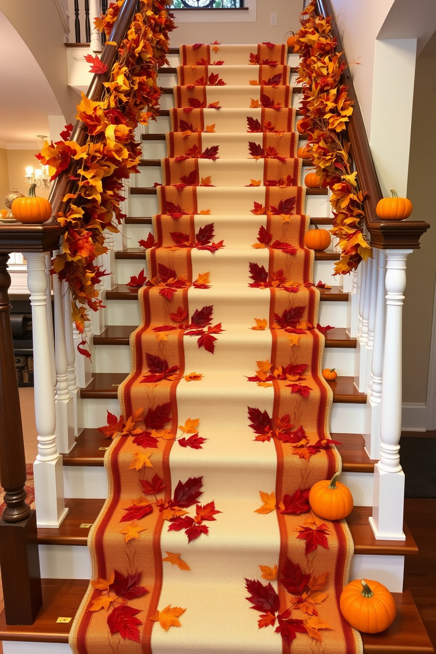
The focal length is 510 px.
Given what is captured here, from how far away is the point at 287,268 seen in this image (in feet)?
8.00

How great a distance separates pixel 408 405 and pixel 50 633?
3.08 metres

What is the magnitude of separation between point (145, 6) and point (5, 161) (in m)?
4.44

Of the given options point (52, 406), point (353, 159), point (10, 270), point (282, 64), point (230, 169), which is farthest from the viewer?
point (10, 270)

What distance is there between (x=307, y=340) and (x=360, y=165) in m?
0.71

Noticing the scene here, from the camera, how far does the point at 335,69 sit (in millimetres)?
2221

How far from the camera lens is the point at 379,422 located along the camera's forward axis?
1.83 m

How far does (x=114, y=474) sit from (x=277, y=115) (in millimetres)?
2383

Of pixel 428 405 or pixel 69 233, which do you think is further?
pixel 428 405

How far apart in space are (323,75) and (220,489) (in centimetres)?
183

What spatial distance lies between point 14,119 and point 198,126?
2907 millimetres

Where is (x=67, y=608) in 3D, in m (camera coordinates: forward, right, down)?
(1.54, -0.46, 0.86)

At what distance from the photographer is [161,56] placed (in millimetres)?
3270

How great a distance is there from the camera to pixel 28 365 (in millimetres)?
4555

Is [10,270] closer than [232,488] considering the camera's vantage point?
No

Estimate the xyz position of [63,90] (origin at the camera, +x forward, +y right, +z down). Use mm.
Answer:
(4270, -1301, -1987)

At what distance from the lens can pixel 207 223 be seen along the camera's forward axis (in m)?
2.60

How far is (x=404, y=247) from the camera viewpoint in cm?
156

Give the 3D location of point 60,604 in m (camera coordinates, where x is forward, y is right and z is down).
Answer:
(1.57, -0.48, 0.85)

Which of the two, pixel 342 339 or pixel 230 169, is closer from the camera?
pixel 342 339

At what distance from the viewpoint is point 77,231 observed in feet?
5.59

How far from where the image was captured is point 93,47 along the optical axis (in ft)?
13.0

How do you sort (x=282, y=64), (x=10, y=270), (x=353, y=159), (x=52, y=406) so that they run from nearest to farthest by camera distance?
1. (x=52, y=406)
2. (x=353, y=159)
3. (x=282, y=64)
4. (x=10, y=270)
